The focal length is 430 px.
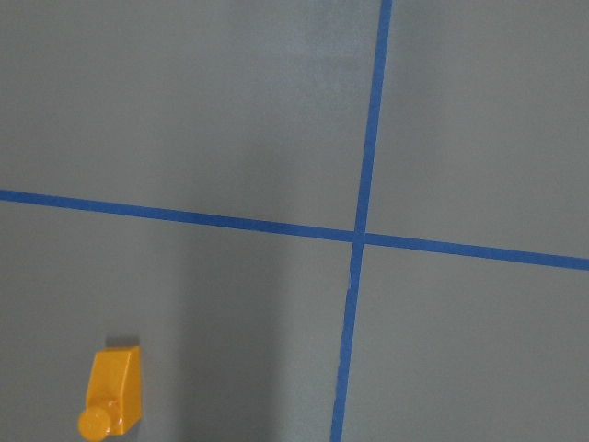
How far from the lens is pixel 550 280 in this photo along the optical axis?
1.211ft

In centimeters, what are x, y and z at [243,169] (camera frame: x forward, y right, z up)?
(38.6, -4.7, 4.5)

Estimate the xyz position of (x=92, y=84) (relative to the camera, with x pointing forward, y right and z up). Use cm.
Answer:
(39.6, -18.9, 12.6)

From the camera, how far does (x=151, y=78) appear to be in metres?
0.393

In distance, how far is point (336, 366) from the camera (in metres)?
0.374

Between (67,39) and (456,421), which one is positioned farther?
(67,39)

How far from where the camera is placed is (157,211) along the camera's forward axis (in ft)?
1.271

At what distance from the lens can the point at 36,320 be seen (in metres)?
0.387

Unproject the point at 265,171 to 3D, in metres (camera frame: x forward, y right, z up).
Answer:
(0.385, -0.027, 0.043)

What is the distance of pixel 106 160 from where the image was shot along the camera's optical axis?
1.285 ft

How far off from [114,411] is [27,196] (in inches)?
8.28

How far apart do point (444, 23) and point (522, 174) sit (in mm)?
152

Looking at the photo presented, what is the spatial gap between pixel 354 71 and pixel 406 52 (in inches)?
1.93

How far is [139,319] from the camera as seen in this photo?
0.383m

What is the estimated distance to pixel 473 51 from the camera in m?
0.381

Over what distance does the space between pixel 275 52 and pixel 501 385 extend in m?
0.356

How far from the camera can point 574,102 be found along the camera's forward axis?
37.5 centimetres

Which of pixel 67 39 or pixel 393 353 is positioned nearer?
pixel 393 353

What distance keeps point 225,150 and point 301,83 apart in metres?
0.092

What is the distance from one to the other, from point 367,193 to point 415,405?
0.620 feet
